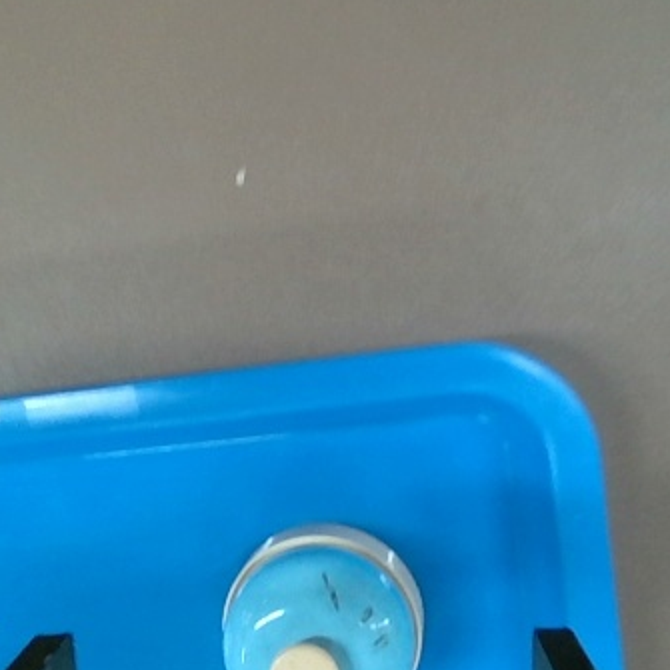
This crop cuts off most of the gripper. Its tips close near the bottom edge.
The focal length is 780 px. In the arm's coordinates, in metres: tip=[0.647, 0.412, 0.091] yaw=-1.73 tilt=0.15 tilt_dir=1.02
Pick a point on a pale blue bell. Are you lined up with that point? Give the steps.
Pale blue bell: pixel (323, 635)
Where the gripper would land: (351, 544)
Gap right in the picture ~ -0.006 m
Gap up in the picture ~ -0.020 m
Picture right, in the arm's axes = (cos(yaw), sin(yaw)) = (cos(-1.73), sin(-1.73)) = (-0.159, -0.987)
Picture up, in the arm's axes = (-sin(yaw), cos(yaw)) = (0.987, -0.159)
Move = gap right * picture right + gap up * picture up = -0.006 * (-0.159, -0.987) + (-0.020) * (0.987, -0.159) = (-0.019, 0.009) m
Target = tip + move = (0.647, 0.412) + (-0.019, 0.009) = (0.628, 0.421) m
Length of the move = sqrt((-0.019)**2 + 0.009**2) = 0.021 m
Lined up (within 0.02 m)? 0.021 >= 0.02, so no
